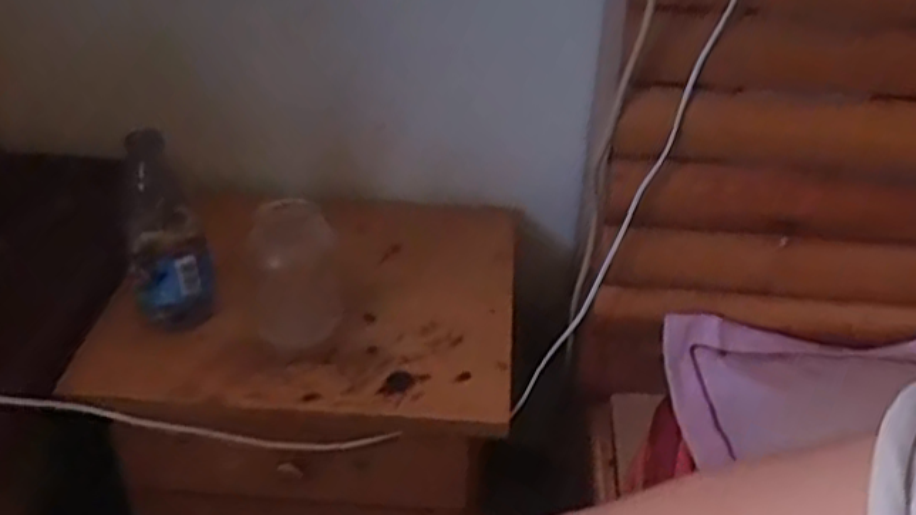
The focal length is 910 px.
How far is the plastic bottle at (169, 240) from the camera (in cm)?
81.4
